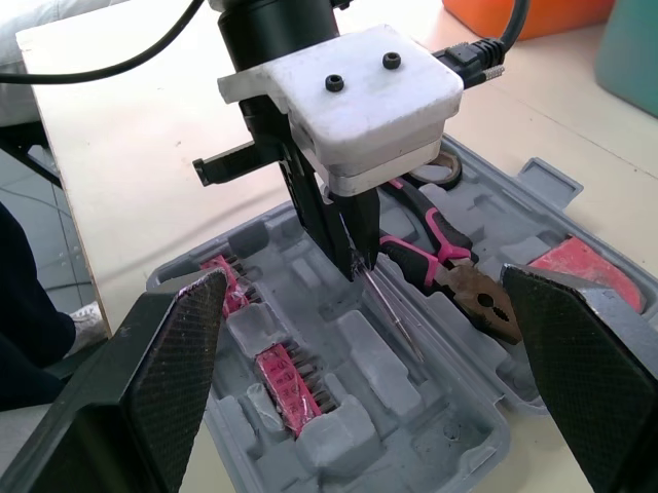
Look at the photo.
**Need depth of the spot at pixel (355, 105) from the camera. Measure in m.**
0.114 m

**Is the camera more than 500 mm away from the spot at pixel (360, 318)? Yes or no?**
no

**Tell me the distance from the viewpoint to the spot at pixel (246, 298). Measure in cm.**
24.7 cm

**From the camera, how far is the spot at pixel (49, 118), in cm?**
42.3 cm

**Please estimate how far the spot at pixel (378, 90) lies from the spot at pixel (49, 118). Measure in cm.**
44.7 cm

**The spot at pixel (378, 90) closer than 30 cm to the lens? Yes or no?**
yes

